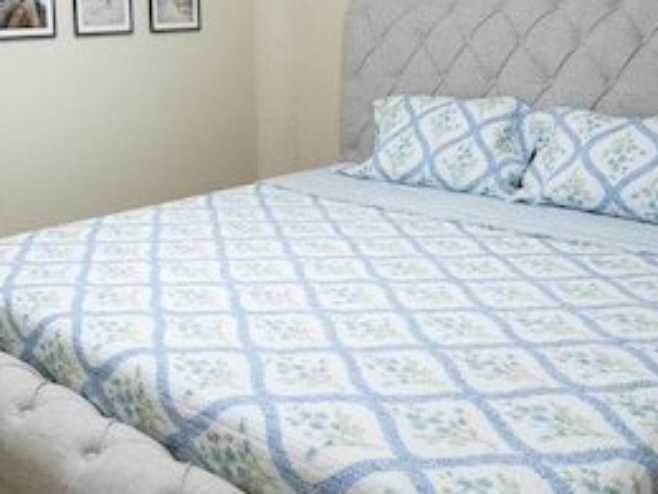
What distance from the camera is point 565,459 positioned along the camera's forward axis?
1328mm

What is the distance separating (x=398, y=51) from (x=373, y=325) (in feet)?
6.32

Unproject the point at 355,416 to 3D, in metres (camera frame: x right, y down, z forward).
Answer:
(0.04, 0.28, 1.42)

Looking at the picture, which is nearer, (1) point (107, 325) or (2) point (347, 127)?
(1) point (107, 325)

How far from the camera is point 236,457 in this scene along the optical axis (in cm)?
142

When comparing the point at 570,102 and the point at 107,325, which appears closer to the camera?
the point at 107,325

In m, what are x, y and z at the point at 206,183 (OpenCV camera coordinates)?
(-0.63, -0.32, 3.94)

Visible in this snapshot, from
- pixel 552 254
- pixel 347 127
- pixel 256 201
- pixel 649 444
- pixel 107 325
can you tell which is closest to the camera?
pixel 649 444

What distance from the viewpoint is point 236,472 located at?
143 centimetres

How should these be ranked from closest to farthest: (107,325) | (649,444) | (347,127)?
(649,444)
(107,325)
(347,127)

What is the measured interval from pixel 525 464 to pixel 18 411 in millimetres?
1000

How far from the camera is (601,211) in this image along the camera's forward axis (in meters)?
2.69

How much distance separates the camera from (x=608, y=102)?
9.72 feet

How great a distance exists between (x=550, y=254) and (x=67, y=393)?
136 centimetres

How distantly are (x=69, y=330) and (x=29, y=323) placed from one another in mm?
151

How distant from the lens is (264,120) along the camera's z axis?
13.5ft

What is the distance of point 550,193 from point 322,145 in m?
1.54

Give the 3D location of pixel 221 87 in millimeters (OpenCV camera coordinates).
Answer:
(-548, -809, 3911)

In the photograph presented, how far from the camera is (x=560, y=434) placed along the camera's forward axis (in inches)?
54.9

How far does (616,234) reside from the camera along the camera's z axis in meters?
2.48

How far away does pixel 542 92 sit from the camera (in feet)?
10.2

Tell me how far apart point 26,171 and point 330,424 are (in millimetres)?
2239

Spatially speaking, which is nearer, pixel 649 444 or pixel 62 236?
pixel 649 444
